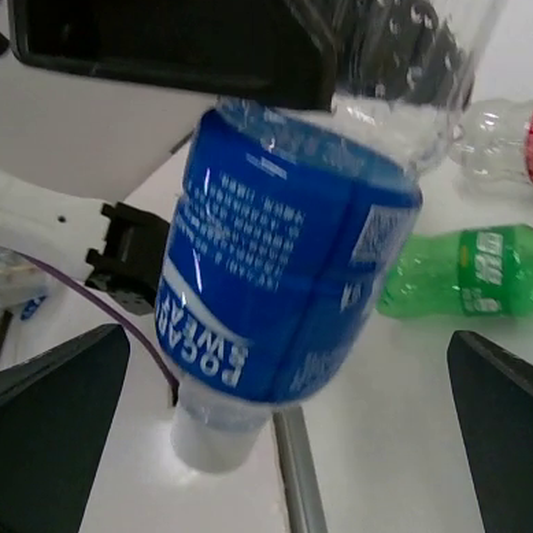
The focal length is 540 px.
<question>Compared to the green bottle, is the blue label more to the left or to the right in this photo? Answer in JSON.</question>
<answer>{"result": "left"}</answer>
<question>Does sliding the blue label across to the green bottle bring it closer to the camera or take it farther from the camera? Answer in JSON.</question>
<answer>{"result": "farther"}</answer>
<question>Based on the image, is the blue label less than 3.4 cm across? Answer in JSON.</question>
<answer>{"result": false}</answer>
